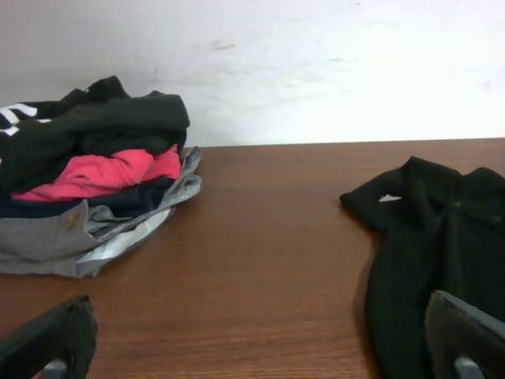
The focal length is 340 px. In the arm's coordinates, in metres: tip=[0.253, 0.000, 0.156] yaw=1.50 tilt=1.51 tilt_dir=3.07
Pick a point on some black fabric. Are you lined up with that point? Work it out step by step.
Black fabric: pixel (101, 122)
Going straight down, the gripper lands: below the image
Gap right in the image ~ -0.178 m
Gap up in the image ~ 0.290 m
Image right, in the arm's axes = (cos(yaw), sin(yaw)) = (cos(1.50), sin(1.50)) = (0.071, 0.997)
Image up, in the arm's axes = (-sin(yaw), cos(yaw)) = (-0.997, 0.071)
Move = gap right * image right + gap up * image up = -0.178 * (0.071, 0.997) + 0.290 * (-0.997, 0.071) = (-0.302, -0.157) m
Target = tip + move = (0.253, 0.000) + (-0.302, -0.157) = (-0.049, -0.157) m
Distance to move = sqrt((-0.302)**2 + (-0.157)**2) = 0.340 m
Lined up (within 0.02 m)? 0.340 >= 0.02, so no
